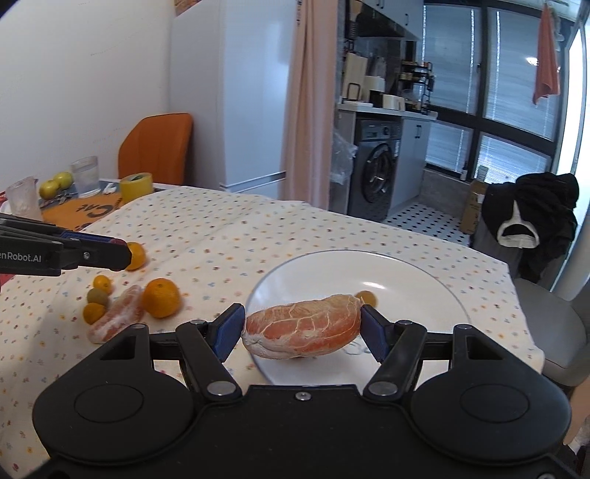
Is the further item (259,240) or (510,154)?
(510,154)

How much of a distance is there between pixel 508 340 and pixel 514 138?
2.500 metres

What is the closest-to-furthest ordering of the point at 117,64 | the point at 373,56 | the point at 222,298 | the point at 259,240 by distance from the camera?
the point at 222,298
the point at 259,240
the point at 117,64
the point at 373,56

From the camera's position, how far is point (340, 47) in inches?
46.48

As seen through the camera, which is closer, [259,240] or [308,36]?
[259,240]

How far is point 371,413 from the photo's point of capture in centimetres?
4.9

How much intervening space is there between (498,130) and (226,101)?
2332mm

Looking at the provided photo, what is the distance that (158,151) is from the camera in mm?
1063

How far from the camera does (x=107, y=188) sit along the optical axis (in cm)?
58.0

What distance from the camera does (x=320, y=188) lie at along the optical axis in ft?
4.477

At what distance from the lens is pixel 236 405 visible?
0.051 meters

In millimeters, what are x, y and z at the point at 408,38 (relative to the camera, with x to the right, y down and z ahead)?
(941, -1838, 1819)

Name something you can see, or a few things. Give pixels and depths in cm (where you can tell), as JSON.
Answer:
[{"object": "peeled pink citrus segment", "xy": [302, 328], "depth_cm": 12.5}, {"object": "grey chair", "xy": [553, 324]}, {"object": "white plate", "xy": [406, 280], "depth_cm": 28.9}, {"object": "yellow tape roll", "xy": [136, 187], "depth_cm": 51.0}, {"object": "mandarin", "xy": [161, 297], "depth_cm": 24.5}, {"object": "orange chair", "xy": [159, 147], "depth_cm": 105.9}]

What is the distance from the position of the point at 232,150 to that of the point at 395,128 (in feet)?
4.320

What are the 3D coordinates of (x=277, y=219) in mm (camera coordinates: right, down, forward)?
(-44, -41, 473)

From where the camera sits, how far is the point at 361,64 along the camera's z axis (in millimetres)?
1422

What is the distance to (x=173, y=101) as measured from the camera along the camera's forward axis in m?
1.126

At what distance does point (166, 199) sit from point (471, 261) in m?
0.588
